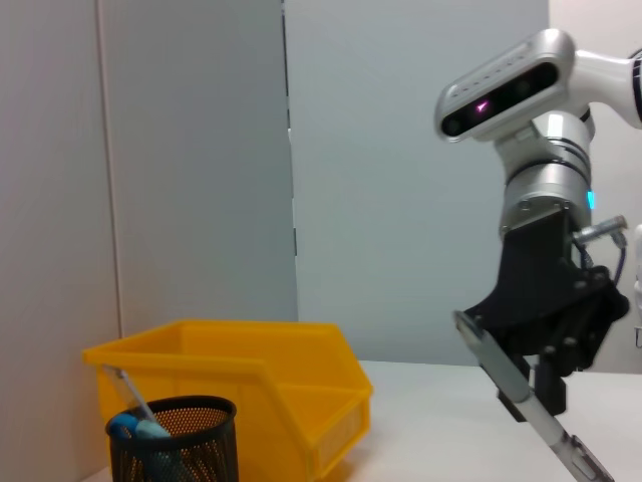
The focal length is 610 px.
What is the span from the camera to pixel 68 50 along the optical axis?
0.563 meters

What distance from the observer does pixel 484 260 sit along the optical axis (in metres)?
0.930

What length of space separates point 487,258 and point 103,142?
0.584 m

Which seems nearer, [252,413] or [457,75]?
[252,413]

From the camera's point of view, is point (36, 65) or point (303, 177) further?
point (303, 177)

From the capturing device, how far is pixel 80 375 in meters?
0.569

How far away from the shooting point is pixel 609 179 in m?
2.466

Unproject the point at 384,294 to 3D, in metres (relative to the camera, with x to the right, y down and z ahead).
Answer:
(0.112, 0.081, 0.964)

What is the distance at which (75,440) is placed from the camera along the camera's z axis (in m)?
0.561

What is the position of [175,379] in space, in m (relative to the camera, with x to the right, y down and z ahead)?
(-0.114, 0.111, 0.503)

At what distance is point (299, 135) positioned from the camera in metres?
0.972

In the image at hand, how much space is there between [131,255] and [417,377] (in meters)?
0.414

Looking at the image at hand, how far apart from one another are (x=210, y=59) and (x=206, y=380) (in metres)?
0.445

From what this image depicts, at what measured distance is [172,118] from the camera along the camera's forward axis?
69.8 centimetres

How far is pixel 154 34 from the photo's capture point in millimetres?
674

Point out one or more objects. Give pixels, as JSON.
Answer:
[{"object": "pen", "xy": [522, 395]}]

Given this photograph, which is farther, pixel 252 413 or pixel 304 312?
pixel 304 312

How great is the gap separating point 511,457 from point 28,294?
0.444 m
